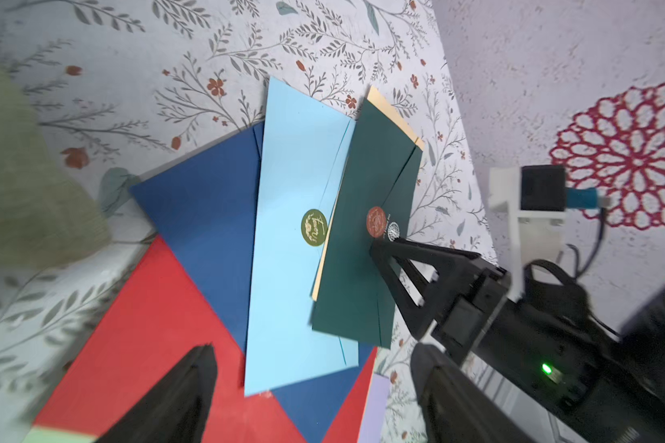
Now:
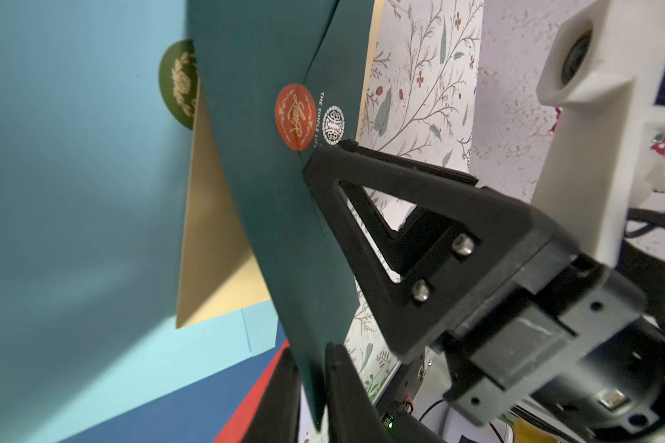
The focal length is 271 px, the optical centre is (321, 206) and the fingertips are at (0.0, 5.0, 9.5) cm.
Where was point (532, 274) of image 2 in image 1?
[462, 286]
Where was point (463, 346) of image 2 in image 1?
[440, 325]
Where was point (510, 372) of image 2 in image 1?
[461, 336]
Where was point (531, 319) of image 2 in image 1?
[460, 307]
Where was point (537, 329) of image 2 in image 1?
[465, 311]
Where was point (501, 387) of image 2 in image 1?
[460, 345]
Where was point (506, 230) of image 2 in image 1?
[447, 267]
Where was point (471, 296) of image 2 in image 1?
[438, 299]
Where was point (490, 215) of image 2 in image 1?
[441, 261]
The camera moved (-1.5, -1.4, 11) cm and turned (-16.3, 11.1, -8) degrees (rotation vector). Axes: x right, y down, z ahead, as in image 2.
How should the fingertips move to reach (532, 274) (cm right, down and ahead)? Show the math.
In image 1: (462, 286)
Lens distortion: small
Corrected for the turn = (462, 286) rotated by (16.3, -11.1, 8) degrees = (390, 217)
Parallax in x = 390 - 532 = -142 px
Pixels from centre = 390 - 321 = 69 px
Depth = (focal length · move right - pixels from centre · move ahead) / parallax = (271 · (-1.5) - 69 · 11) / (-142) = (-406.5 - 759) / (-142) = -1165.5 / (-142) = 8.2 cm
Right of the camera ≈ 6.4 cm
Down from the camera ≈ 1.9 cm
From the fingertips = (right, down, depth) - fingertips = (6.4, 1.9, 8.2) - (0.0, 5.0, 9.5) = (6.4, -3.1, -1.3) cm
Between the fingers? no
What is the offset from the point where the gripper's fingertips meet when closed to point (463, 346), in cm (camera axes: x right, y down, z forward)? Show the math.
In image 1: (440, 325)
Lens distortion: small
Corrected for the turn = (440, 325) rotated by (16.3, -11.1, 8) degrees = (365, 247)
Parallax in y = 247 - 346 = -99 px
Pixels from centre = 247 - 206 = 41 px
Depth = (focal length · move down - pixels from centre · move ahead) / parallax = (271 · (-1.4) - 41 · 11) / (-99) = (-379.4 - 451) / (-99) = -830.4 / (-99) = 8.4 cm
Right of the camera ≈ 4.4 cm
Down from the camera ≈ 4.1 cm
From the fingertips = (right, down, depth) - fingertips = (4.4, 4.1, 8.4) - (0.0, 5.0, 9.5) = (4.4, -0.9, -1.1) cm
Between the fingers? maybe
